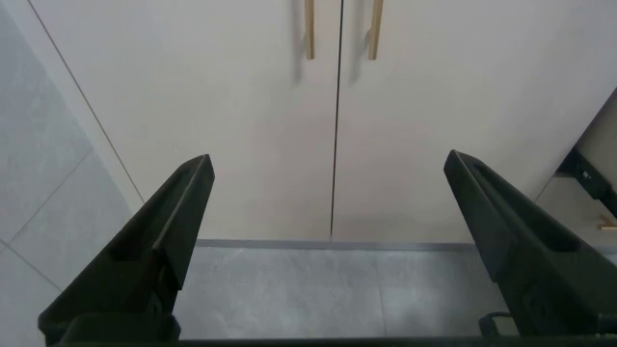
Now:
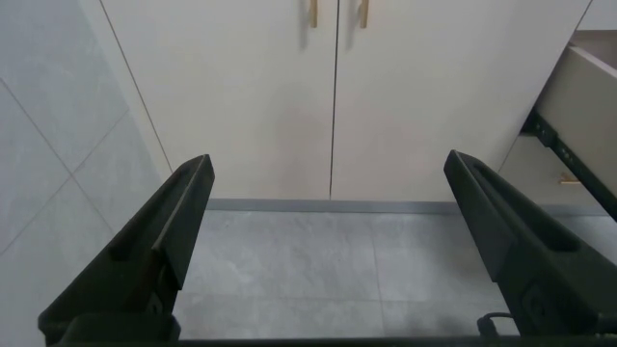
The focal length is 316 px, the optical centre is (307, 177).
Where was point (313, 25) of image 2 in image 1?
[310, 56]
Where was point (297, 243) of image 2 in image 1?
[294, 288]
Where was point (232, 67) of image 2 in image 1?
[212, 103]
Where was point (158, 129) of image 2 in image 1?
[129, 169]
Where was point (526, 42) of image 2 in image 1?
[574, 74]
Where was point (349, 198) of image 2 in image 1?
[353, 239]
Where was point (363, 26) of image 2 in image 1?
[372, 58]
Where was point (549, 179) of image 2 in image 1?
[584, 221]
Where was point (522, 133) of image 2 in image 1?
[557, 173]
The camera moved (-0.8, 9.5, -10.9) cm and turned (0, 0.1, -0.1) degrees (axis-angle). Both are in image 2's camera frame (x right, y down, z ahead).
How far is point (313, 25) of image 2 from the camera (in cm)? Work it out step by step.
In image 1: (310, 56)
Lens distortion: small
Corrected for the turn = (310, 56) rotated by (0, -0.1, 0.1) degrees = (310, 56)
Parallax in y = 56 - 25 = 31 px
Pixels from centre = 56 - 177 = -121 px
Depth = (focal length * move down - pixels from centre * move ahead) / parallax = (316 * 9.5 - (-121) * (-10.9)) / 31 = (3002 - 1318.9) / 31 = 1683.1 / 31 = 54.3 cm
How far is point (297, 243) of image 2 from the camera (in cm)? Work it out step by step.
In image 1: (294, 288)
Lens distortion: small
Corrected for the turn = (294, 288) rotated by (0, -0.1, 0.1) degrees = (293, 288)
Parallax in y = 288 - 243 = 45 px
Pixels from centre = 288 - 177 = 111 px
Depth = (focal length * move down - pixels from centre * move ahead) / parallax = (316 * 9.5 - 111 * (-10.9)) / 45 = (3002 - (-1209.9)) / 45 = 4211.9 / 45 = 93.6 cm
